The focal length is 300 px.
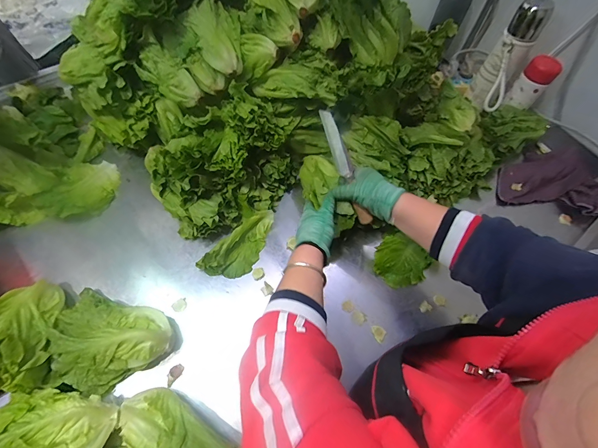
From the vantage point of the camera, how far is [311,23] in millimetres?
580

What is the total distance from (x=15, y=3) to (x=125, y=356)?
1.57m

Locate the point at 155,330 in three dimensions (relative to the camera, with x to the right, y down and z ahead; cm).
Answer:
(-21.3, 15.8, 44.5)

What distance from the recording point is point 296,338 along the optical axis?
0.993 feet

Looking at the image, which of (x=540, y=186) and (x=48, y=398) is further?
(x=540, y=186)

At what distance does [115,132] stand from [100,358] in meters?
0.42

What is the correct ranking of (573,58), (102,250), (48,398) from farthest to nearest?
(573,58) > (102,250) > (48,398)

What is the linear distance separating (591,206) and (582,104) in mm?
267

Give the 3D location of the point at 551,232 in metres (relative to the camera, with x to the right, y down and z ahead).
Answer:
(0.573, 0.020, 0.681)

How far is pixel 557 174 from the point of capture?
0.68m

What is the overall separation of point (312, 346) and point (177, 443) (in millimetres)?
234

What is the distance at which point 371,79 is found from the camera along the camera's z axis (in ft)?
1.92

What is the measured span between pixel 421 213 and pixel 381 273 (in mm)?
153

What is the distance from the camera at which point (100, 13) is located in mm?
509

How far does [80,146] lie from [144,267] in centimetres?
31.5

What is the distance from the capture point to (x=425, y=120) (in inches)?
28.84

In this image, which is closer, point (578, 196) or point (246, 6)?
point (246, 6)

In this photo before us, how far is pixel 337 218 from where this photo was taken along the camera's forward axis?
1.744 feet

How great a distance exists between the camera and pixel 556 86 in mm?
709

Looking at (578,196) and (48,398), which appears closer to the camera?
(48,398)

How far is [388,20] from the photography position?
54.9 cm

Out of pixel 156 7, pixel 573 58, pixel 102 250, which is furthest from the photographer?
pixel 573 58

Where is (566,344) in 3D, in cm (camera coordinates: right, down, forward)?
(17.2, 7.8, 19.3)
